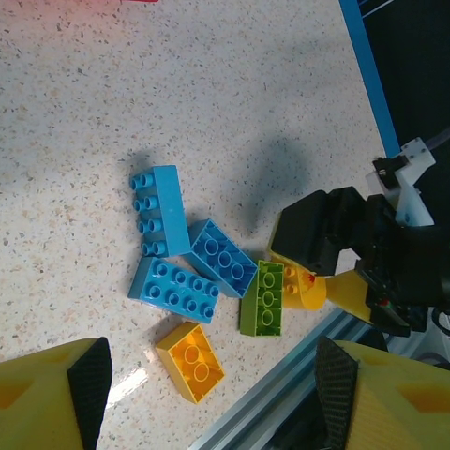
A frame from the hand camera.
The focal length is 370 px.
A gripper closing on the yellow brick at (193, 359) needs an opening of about 3.6 centimeters.
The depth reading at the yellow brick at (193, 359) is 26.6 centimeters.
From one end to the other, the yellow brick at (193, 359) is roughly 5.2 centimeters.
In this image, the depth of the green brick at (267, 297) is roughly 31.8 centimeters.
